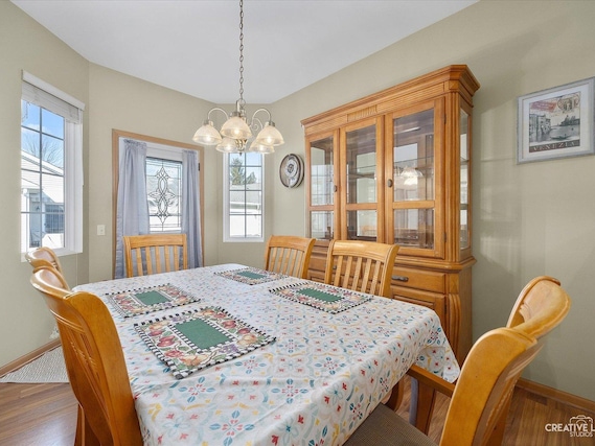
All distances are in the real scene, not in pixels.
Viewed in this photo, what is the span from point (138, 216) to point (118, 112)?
3.64 ft

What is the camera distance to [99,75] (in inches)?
108

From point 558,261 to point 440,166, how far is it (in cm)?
89

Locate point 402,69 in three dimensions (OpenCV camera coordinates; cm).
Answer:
(89, -131, 240)

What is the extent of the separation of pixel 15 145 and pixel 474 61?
134 inches

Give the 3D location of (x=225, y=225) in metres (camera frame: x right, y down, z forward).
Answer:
(-0.96, 0.03, 3.67)

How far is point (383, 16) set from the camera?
83.0 inches

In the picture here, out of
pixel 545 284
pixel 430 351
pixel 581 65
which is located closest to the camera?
pixel 545 284

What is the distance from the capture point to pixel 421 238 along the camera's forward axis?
1920 millimetres

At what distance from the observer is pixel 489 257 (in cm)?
195

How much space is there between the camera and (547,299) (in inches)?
21.5

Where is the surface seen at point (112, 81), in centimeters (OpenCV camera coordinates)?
(-191, -145, 283)

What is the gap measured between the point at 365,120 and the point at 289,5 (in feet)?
3.19

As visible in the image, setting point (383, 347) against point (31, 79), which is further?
point (31, 79)

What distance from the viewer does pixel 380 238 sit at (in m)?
2.09

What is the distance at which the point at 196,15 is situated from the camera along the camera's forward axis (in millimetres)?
2072

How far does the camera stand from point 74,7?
201 cm

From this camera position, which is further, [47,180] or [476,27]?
[47,180]

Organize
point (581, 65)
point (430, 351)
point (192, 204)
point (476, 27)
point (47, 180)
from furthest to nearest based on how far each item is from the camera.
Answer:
point (192, 204) → point (47, 180) → point (476, 27) → point (581, 65) → point (430, 351)

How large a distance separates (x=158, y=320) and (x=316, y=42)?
8.05 ft

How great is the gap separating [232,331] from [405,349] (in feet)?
1.78

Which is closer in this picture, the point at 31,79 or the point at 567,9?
the point at 567,9

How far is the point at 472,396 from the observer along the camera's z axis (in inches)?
16.2
